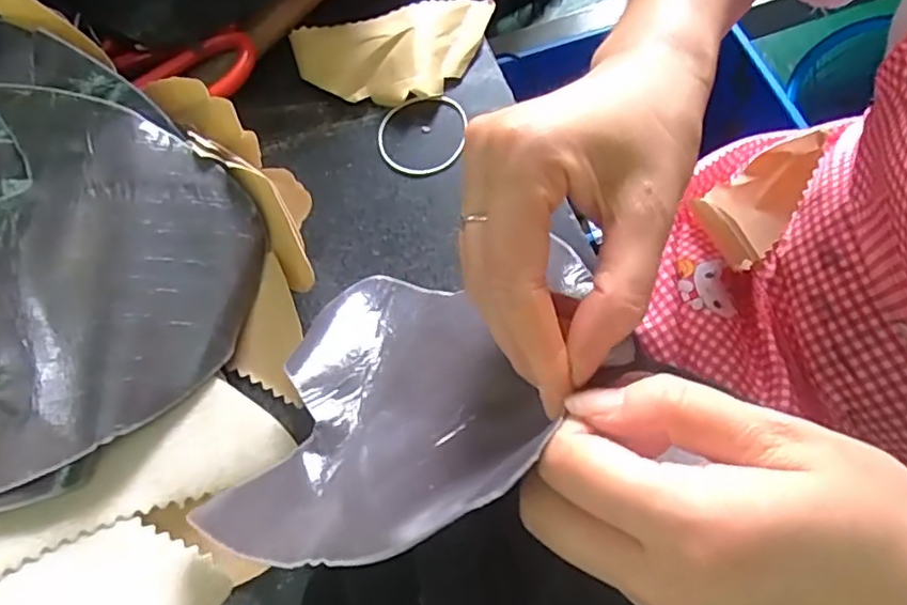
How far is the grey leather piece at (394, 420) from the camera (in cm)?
25.7
